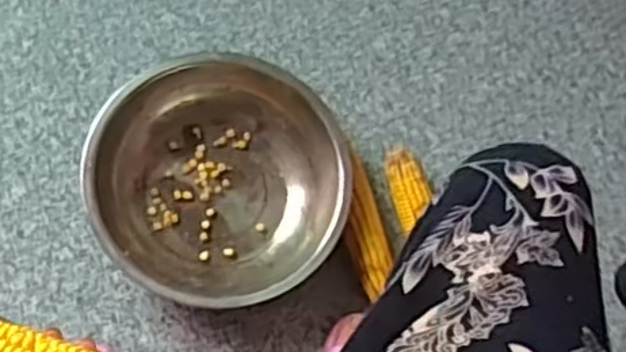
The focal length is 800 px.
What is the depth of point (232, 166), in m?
0.852
